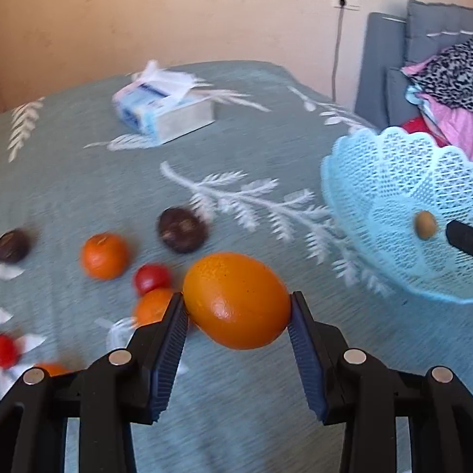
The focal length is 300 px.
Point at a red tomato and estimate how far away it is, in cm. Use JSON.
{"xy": [152, 276], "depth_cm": 20.7}
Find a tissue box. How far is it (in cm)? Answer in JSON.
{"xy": [147, 109], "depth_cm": 34.4}
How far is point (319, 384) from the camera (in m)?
0.07
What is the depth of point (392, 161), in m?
0.30
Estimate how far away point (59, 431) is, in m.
0.06
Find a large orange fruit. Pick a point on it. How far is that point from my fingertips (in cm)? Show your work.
Where the fingertips would meet: at (236, 302), depth ≈ 13.1 cm
Large orange fruit: at (233, 296), depth ≈ 10.4 cm
Forward = object depth - fingertip depth = 10.4 - 13.1 = -2.7 cm
Right of the fingertips ≈ -0.1 cm
Down from the fingertips ≈ -0.9 cm
Straight-line distance = √(forward² + right² + down²) = √((-2.7)² + (-0.1)² + (-0.9)²) = 2.8 cm
